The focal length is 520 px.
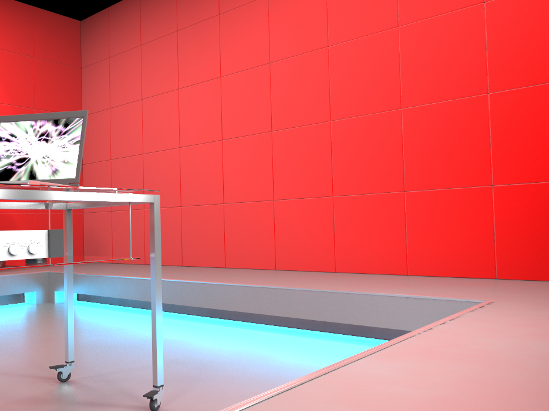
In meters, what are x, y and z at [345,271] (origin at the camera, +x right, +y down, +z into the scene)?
(0.46, 0.42, 3.36)

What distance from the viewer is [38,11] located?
5026mm

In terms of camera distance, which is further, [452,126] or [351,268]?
[351,268]

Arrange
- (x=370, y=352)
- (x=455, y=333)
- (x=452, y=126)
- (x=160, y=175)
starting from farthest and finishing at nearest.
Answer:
(x=160, y=175)
(x=452, y=126)
(x=455, y=333)
(x=370, y=352)

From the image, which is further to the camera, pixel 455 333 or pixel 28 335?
pixel 28 335

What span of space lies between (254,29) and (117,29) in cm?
177

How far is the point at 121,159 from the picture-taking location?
193 inches

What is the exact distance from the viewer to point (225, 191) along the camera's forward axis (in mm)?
4046

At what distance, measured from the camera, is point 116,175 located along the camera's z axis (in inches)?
195

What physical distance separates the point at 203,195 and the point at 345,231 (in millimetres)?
1348

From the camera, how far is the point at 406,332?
8.08 feet

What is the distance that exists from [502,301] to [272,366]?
931 millimetres

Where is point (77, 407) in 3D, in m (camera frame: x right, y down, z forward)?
(-0.63, 0.65, 1.66)

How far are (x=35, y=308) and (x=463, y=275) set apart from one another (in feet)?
9.85

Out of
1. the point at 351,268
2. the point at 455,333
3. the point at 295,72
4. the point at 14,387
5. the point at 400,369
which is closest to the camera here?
the point at 400,369

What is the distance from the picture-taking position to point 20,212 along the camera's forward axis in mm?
4795

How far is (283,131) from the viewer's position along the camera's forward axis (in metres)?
3.69

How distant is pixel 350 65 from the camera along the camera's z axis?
336 cm

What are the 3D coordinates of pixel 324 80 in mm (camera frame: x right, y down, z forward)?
(337, -839, 3485)

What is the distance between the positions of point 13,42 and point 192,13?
72.0 inches

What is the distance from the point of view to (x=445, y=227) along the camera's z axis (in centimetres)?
296

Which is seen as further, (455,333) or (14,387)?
(14,387)

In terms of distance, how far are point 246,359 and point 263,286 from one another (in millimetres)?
579
